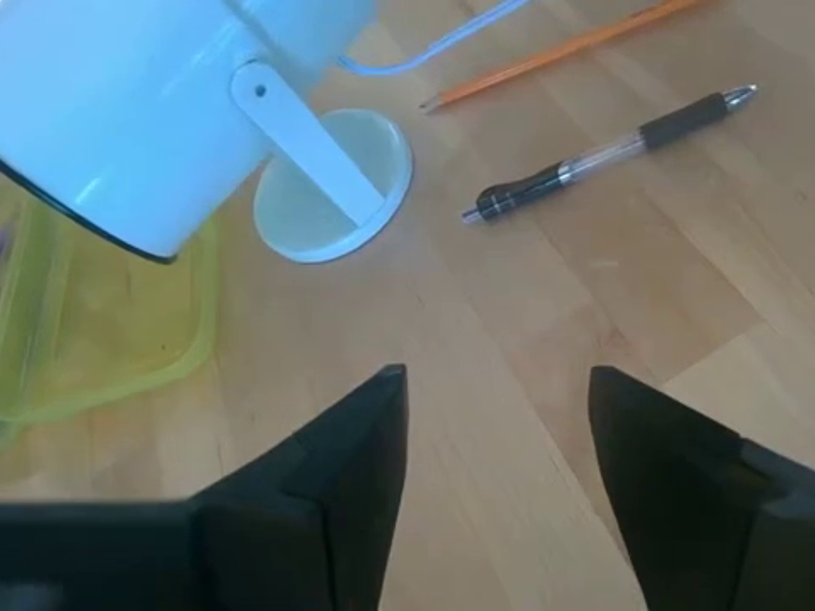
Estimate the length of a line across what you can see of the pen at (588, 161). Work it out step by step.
Real size ≈ 14.8 cm
Endpoints: (462, 215), (756, 90)
Size in pixels = √((756 − 462)² + (215 − 90)²) = 319 px
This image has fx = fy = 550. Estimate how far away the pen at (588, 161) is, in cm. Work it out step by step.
Depth = focal length × real size ÷ size in pixels = 550 × 14.8 ÷ 319 = 25.5 cm
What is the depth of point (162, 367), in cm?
31.0
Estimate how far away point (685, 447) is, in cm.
7.3
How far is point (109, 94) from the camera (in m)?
0.190
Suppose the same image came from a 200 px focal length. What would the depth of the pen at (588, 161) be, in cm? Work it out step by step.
Depth = focal length × real size ÷ size in pixels = 200 × 14.8 ÷ 319 = 9.3 cm
